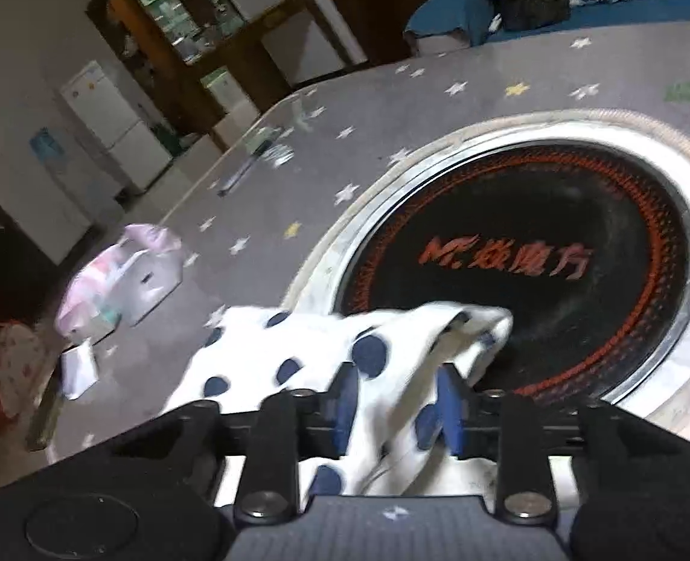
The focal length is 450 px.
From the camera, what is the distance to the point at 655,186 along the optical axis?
8.59 inches

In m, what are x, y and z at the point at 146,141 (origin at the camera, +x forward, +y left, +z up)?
(4.163, 2.078, 1.403)

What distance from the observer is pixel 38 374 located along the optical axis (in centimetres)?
273.6

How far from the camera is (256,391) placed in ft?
0.812

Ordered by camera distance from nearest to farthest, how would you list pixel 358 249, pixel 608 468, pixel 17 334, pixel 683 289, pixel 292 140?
pixel 608 468 → pixel 683 289 → pixel 358 249 → pixel 292 140 → pixel 17 334

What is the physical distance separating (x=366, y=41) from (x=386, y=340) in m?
2.745

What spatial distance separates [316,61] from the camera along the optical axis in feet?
9.201

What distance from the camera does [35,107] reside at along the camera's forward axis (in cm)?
361.9

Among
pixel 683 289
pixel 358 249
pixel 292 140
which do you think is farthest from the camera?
pixel 292 140

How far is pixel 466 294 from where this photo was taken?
0.829 ft

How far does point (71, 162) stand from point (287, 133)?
4.538 metres

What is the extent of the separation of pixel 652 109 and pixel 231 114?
176.10 inches

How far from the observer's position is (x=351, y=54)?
2.627m

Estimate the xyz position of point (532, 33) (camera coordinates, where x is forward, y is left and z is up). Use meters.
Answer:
(1.149, -0.563, 0.769)

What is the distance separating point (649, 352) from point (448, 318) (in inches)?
3.78

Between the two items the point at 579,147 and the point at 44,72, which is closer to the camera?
the point at 579,147

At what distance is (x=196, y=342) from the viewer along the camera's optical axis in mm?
374

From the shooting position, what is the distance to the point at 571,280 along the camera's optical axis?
0.216m

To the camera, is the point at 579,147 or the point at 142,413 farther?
the point at 142,413

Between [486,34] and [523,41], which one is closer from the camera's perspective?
[523,41]

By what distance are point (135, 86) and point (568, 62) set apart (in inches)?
202.71

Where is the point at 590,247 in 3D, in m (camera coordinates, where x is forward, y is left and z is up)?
(0.221, -0.135, 0.018)

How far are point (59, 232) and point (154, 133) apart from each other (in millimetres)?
1493
